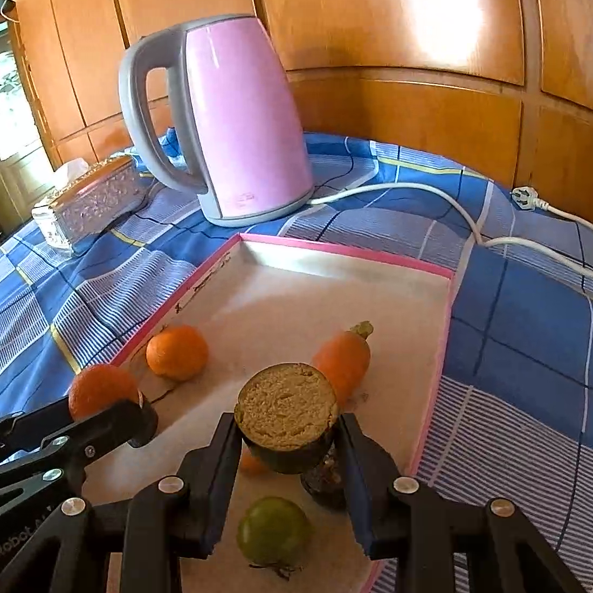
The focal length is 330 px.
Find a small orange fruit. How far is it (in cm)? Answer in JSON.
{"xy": [176, 354], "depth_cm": 19.3}
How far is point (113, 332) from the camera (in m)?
0.26
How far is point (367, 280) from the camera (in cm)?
24.7
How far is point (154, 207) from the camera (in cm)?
45.6
